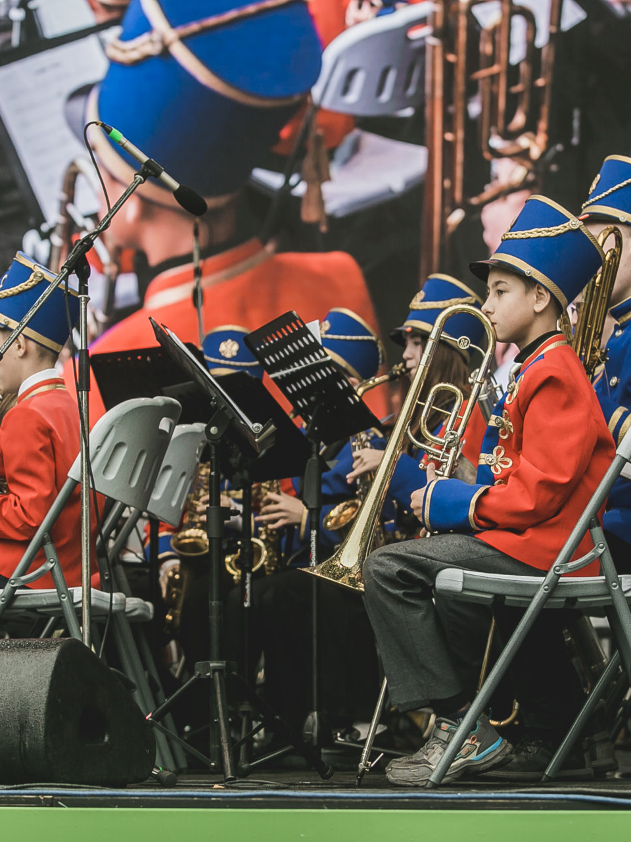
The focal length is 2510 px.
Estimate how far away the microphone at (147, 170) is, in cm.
758.2
